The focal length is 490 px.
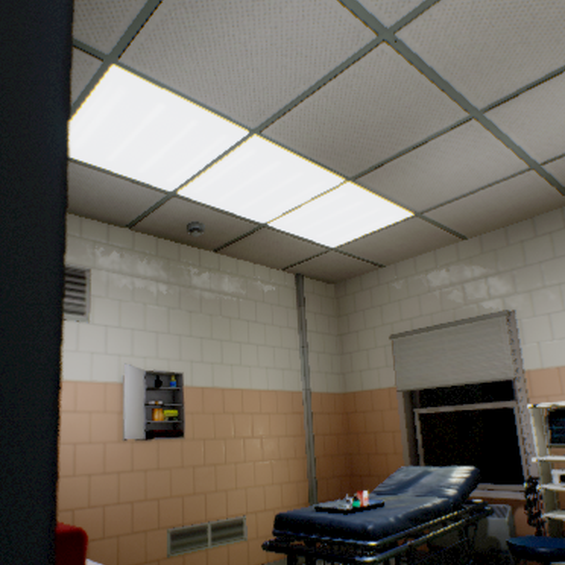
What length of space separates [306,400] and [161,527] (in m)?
2.21

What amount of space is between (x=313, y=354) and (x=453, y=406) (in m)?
1.67

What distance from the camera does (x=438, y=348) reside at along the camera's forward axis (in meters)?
5.26

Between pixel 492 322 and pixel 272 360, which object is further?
pixel 272 360

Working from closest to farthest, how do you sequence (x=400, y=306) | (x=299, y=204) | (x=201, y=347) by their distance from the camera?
1. (x=299, y=204)
2. (x=201, y=347)
3. (x=400, y=306)

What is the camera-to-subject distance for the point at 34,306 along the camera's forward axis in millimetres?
418

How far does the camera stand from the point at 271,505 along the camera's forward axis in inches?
190

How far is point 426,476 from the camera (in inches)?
166

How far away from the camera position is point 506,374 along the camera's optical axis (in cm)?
472

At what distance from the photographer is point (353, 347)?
614cm

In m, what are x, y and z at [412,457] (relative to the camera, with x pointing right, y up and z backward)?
(1.43, -1.96, -5.31)

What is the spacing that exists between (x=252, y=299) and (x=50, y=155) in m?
4.97

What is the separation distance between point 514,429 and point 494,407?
0.86 feet

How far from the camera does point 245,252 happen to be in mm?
5276

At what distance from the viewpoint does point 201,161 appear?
11.8 feet

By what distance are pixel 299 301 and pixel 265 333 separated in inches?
28.2

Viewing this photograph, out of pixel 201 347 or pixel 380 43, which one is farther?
pixel 201 347

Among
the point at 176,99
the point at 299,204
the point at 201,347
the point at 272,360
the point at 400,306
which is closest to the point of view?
the point at 176,99

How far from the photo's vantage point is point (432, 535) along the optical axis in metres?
3.15

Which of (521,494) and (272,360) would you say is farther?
(272,360)

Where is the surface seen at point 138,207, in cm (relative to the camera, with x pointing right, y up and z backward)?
(-122, 62, -414)

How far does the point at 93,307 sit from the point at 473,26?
10.7 feet

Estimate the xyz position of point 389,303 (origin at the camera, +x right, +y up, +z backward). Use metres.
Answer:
(1.26, -0.27, -5.90)
